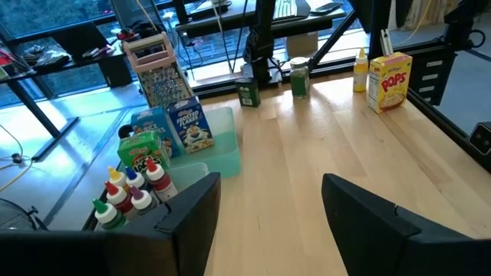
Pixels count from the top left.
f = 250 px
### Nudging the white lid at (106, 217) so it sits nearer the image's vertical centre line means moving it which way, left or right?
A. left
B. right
B

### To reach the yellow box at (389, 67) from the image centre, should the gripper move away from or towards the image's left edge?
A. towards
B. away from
B

